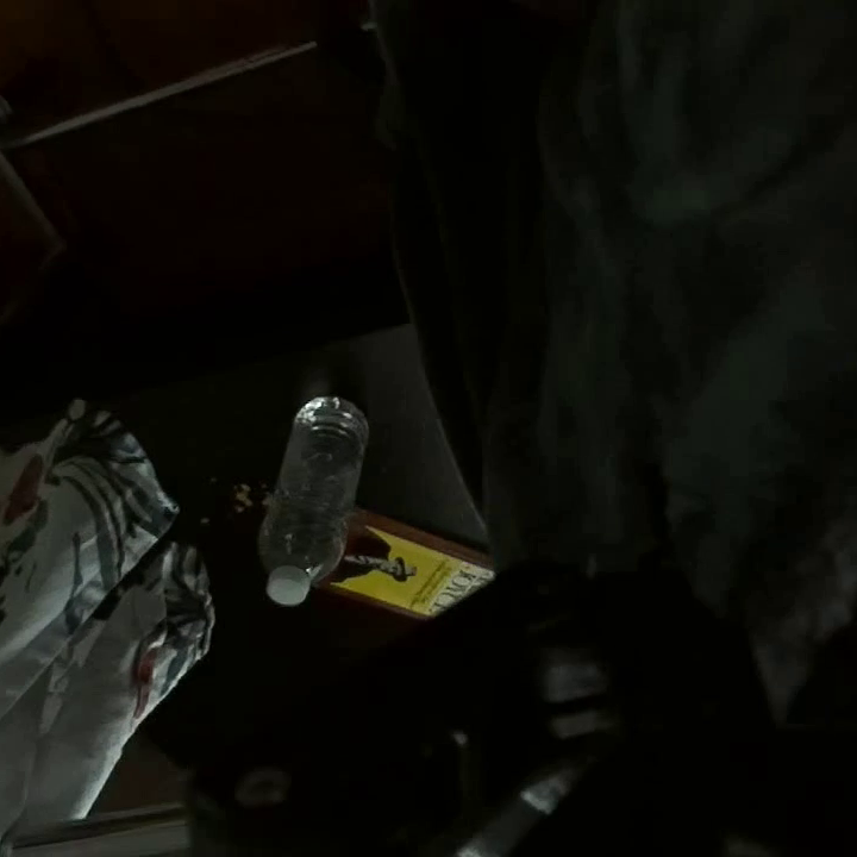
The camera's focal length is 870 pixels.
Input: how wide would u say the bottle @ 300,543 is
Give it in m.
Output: 0.06 m
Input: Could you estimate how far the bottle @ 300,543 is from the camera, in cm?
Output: 64 cm
